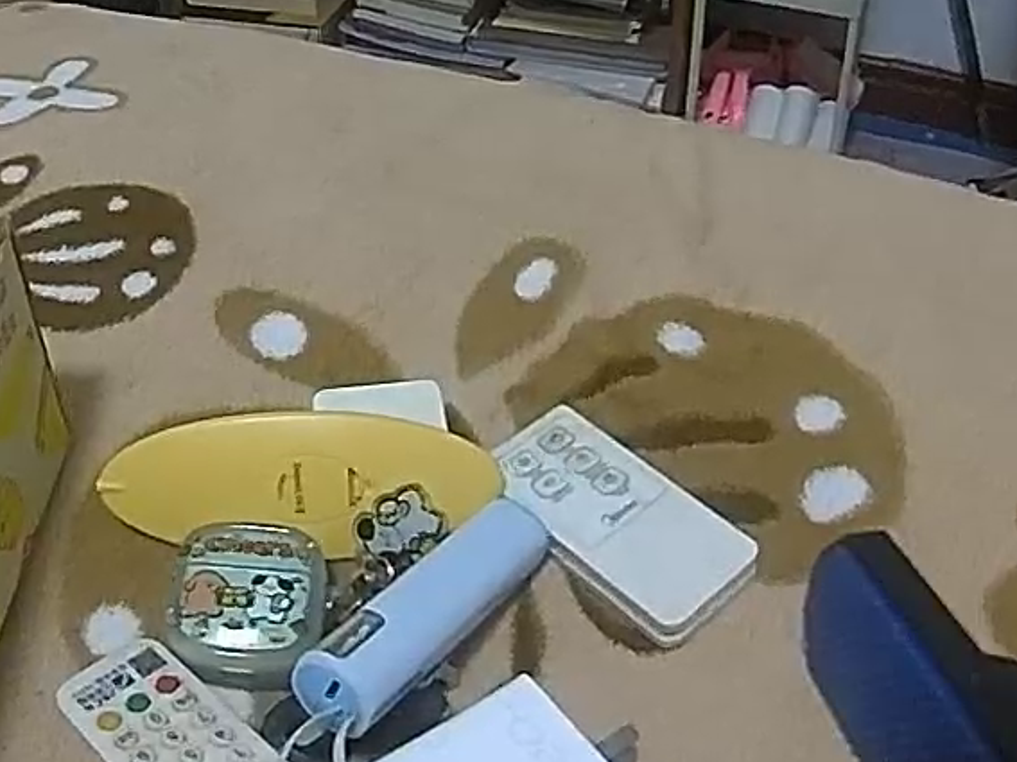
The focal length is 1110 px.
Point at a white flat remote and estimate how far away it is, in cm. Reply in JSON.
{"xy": [630, 551], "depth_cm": 36.5}
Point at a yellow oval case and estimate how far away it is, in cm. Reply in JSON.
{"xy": [286, 477], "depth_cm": 39.1}
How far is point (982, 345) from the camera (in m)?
0.448
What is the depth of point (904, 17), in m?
1.362
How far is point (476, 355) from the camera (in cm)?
47.1
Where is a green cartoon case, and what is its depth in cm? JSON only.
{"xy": [246, 599], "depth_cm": 35.2}
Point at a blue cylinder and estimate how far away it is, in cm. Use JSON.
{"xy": [422, 614], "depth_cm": 32.5}
